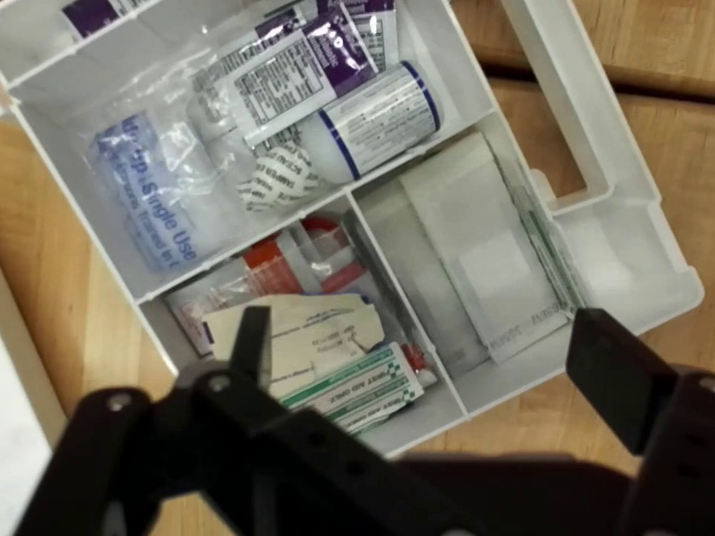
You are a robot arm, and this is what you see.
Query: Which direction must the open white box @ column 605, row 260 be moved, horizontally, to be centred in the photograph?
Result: Left
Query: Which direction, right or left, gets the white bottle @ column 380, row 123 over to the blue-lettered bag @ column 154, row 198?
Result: Left
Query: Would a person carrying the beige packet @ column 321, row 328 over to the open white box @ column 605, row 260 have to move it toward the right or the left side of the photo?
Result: Right
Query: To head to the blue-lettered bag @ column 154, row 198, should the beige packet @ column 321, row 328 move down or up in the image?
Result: Up
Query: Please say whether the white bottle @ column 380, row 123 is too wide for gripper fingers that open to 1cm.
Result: Yes
